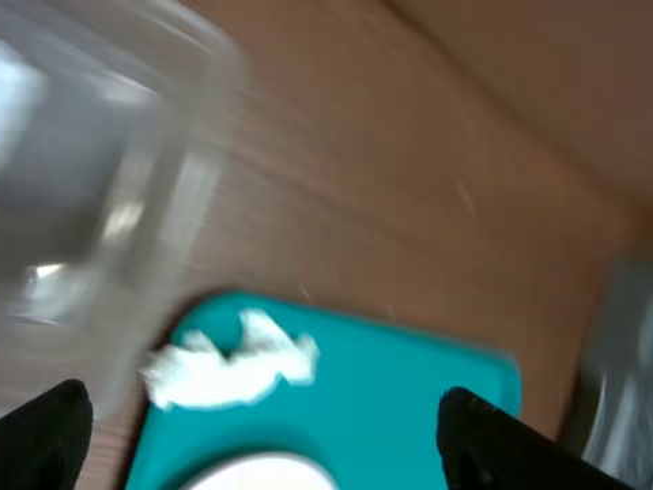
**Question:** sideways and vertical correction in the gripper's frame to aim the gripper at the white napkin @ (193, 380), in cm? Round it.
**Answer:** left by 5 centimeters / down by 14 centimeters

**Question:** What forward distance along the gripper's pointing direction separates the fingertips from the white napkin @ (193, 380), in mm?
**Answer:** 152 millimeters

